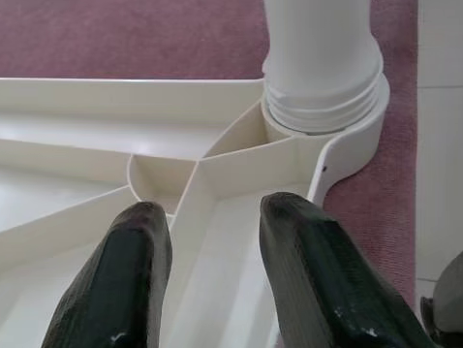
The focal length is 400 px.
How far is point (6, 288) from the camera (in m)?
0.218
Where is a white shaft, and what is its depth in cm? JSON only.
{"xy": [323, 66], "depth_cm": 16.2}
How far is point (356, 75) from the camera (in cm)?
16.4
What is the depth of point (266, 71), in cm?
18.3
